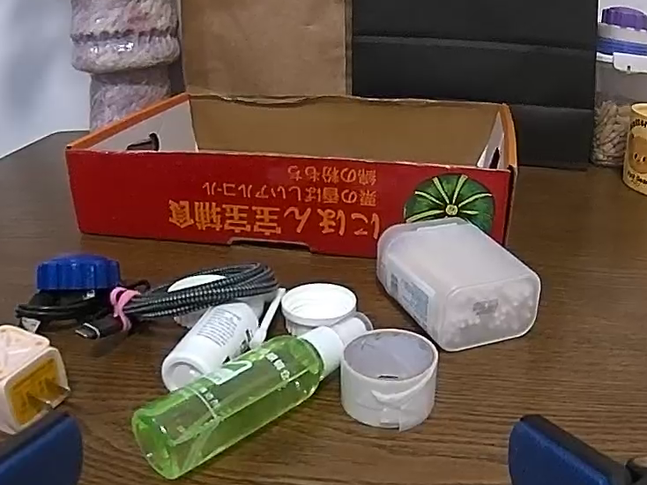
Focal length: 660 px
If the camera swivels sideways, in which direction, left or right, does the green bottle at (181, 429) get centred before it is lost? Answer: left
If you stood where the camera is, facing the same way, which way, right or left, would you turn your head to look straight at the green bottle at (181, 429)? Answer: left
